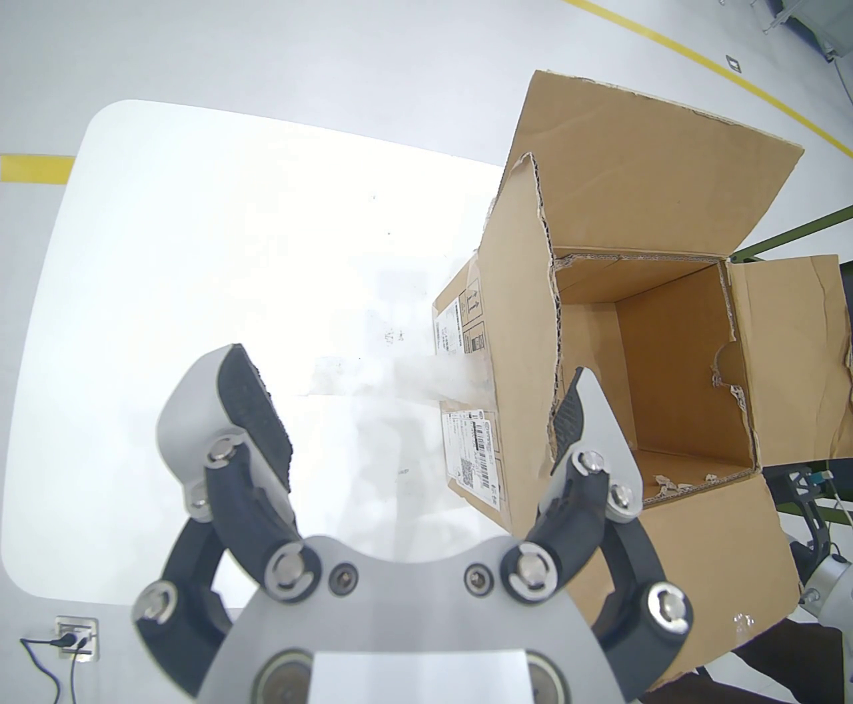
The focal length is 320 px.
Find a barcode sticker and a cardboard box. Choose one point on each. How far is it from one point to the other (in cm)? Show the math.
Barcode sticker: pixel (469, 446), depth ≈ 29.8 cm
Cardboard box: pixel (626, 201), depth ≈ 26.1 cm
Offset across the image ≈ 25.1 cm
Depth offset = 29.8 - 26.1 = 3.7 cm
Distance = √(offset across the image² + depth offset²) = √(25.1² + 3.7²) = 25.4 cm
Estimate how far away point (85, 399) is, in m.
0.317
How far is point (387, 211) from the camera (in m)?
0.425
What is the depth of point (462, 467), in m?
0.327
